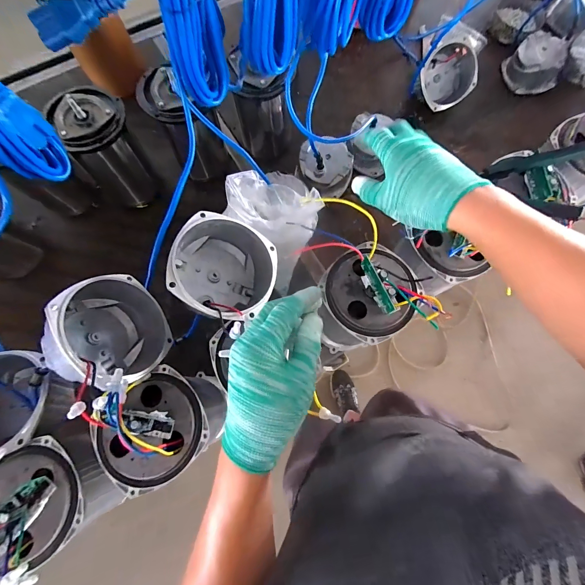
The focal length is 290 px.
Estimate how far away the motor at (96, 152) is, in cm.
61.7
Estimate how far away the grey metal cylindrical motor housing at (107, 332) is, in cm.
38.1
